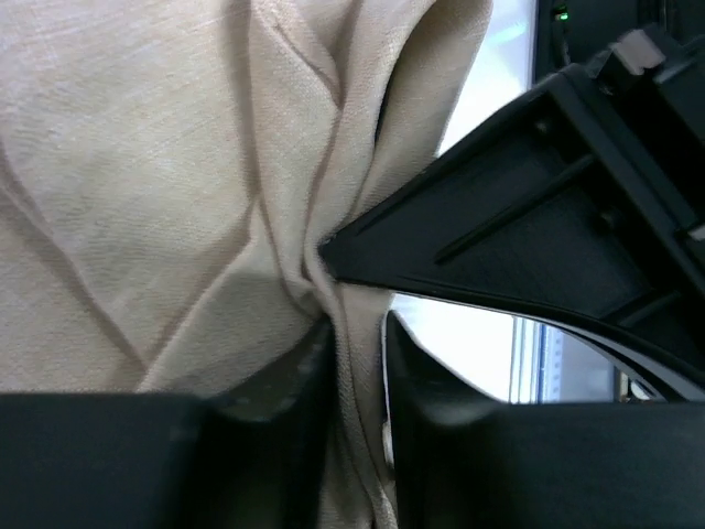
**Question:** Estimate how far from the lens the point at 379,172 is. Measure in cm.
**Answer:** 13.7 cm

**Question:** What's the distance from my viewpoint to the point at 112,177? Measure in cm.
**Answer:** 9.8 cm

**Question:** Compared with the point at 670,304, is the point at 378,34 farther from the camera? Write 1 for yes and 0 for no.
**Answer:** 1

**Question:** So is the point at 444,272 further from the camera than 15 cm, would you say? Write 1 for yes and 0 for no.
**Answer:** 0

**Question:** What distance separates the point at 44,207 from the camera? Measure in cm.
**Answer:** 8.8 cm

